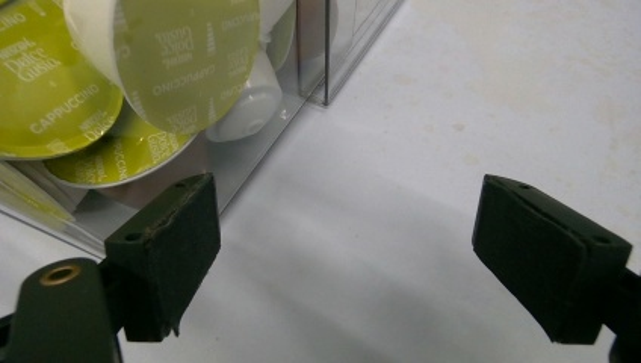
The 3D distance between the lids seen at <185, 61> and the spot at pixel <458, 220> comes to 120 millimetres.
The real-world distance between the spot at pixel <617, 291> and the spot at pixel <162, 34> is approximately 111 millimetres.
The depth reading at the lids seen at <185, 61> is 85 millimetres.
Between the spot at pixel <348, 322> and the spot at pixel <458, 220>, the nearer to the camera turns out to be the spot at pixel <348, 322>.
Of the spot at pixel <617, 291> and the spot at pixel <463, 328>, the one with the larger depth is the spot at pixel <463, 328>.
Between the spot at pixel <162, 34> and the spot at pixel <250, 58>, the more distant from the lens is the spot at pixel <250, 58>.
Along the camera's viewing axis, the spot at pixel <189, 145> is 105 millimetres out.
